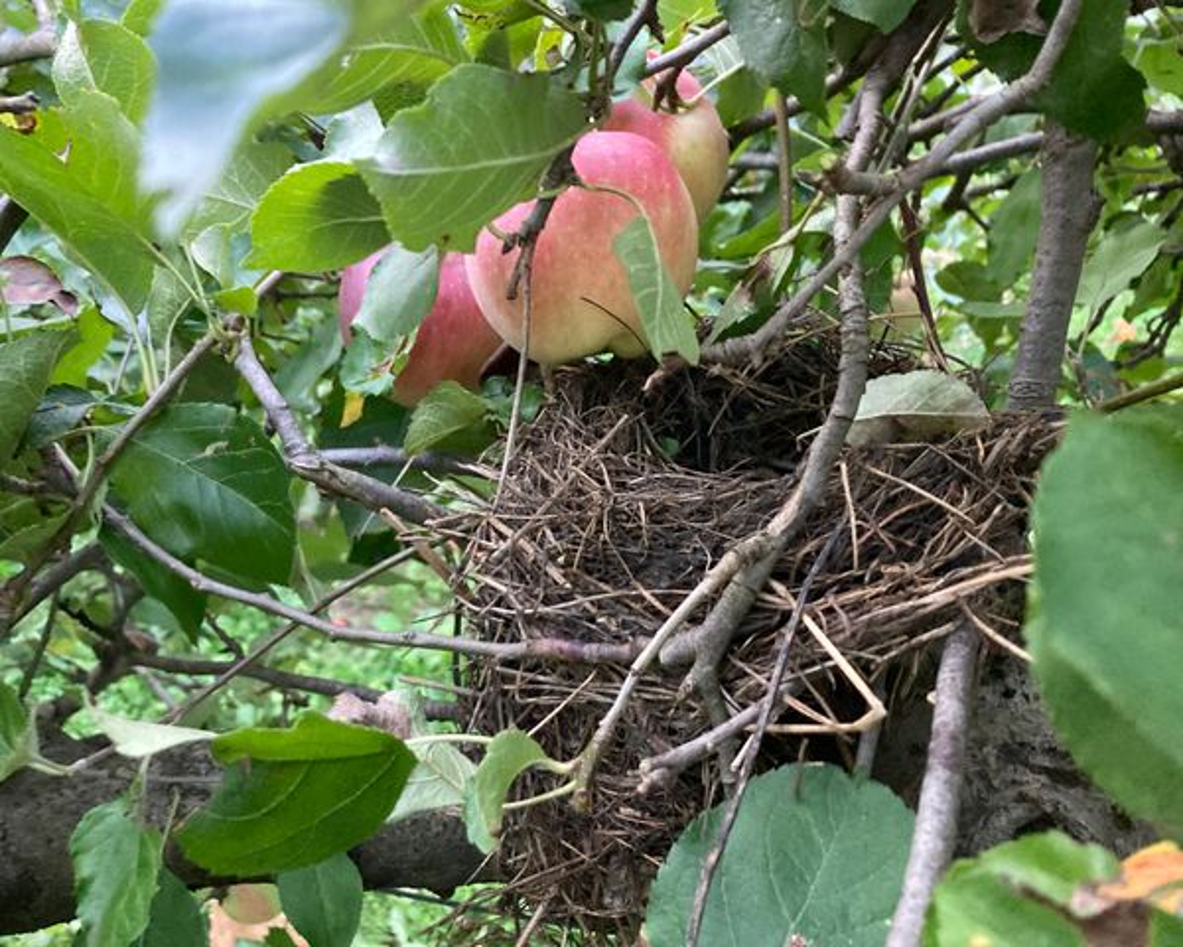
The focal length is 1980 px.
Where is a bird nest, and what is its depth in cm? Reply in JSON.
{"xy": [657, 539], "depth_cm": 56.2}
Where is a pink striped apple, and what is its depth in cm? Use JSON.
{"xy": [588, 253], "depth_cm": 57.9}
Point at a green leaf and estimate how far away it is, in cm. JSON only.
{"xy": [296, 796], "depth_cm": 50.6}
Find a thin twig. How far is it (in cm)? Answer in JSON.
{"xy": [363, 632], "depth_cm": 52.9}
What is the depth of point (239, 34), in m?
0.269
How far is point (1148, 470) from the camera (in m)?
0.338
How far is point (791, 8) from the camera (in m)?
0.526
